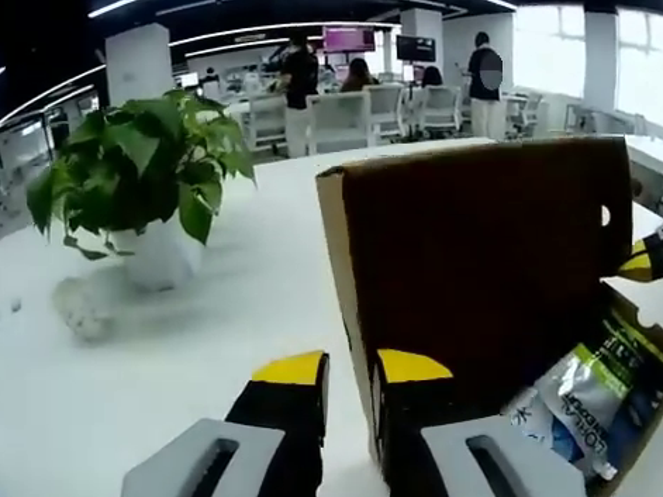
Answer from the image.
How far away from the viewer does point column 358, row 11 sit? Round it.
~508 centimetres.
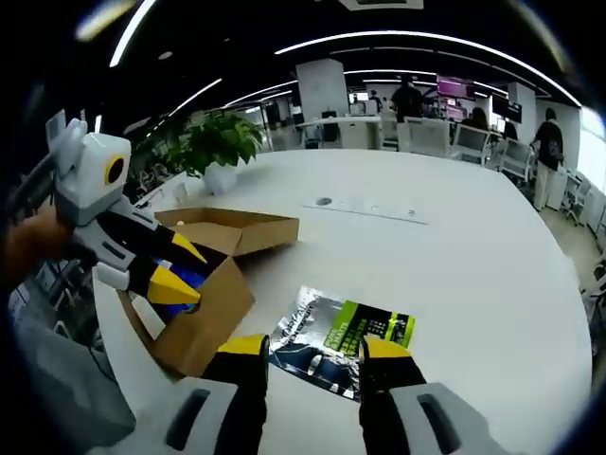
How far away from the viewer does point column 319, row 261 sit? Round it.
~33 centimetres.
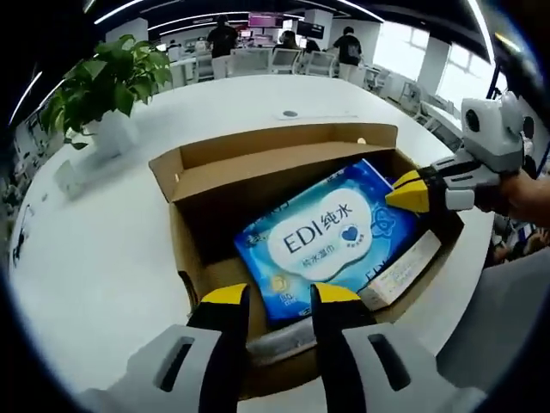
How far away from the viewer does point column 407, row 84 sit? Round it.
~309 centimetres.
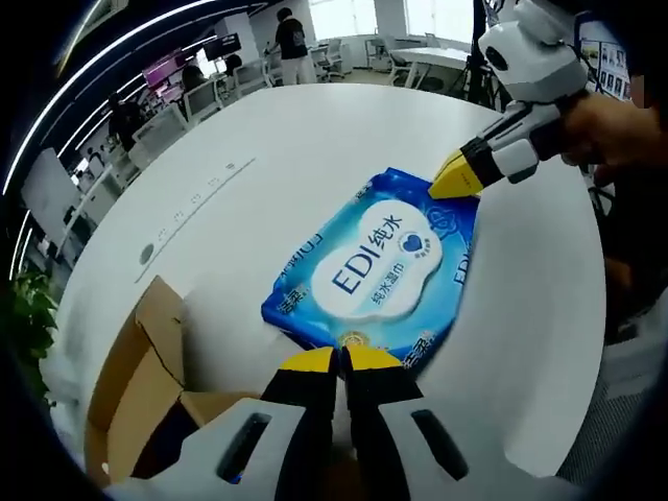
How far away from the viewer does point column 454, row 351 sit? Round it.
~14 centimetres.
